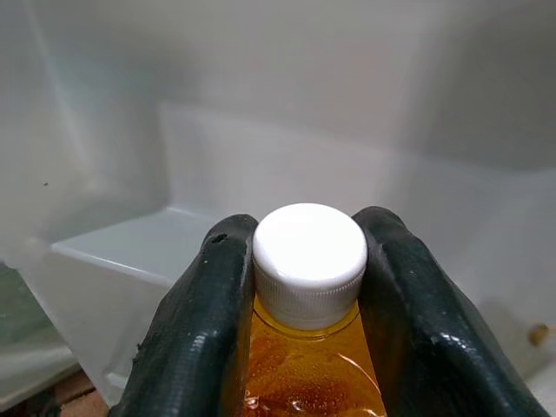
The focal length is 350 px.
### how far behind the white cap at (309, 261), depth-wise, is the spot at pixel (103, 380)?
a: 32.6 cm
b: 67.6 cm
a

### how far behind the spot at pixel (364, 224), depth-wise, is the spot at pixel (52, 262)?
a: 9.2 cm
b: 16.5 cm
c: 5.1 cm
b

### how far behind the spot at pixel (396, 294), depth-wise, is the spot at pixel (327, 223)? I need it in centimetres.
2.1 cm.

